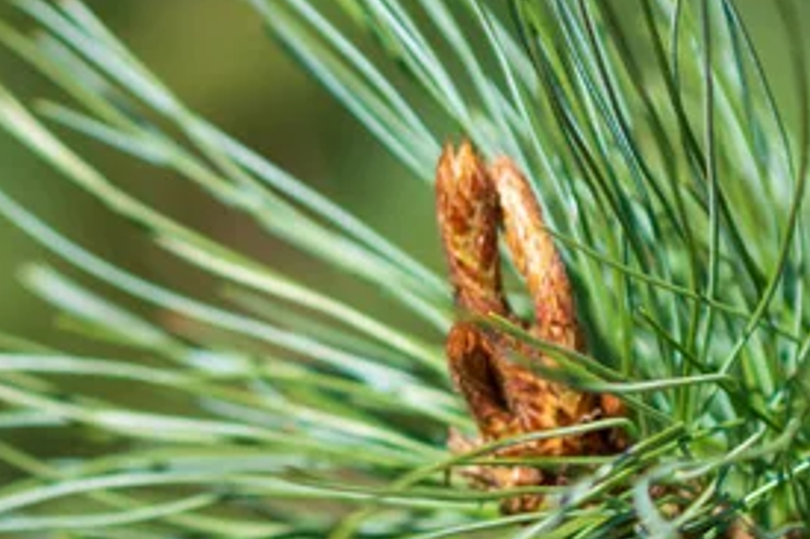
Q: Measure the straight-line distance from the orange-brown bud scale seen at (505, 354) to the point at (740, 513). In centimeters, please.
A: 2.3 cm
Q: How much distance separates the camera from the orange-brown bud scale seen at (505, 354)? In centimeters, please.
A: 23.9 cm
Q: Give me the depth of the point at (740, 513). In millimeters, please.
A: 236 mm
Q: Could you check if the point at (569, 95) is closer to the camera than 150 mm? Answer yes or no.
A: No
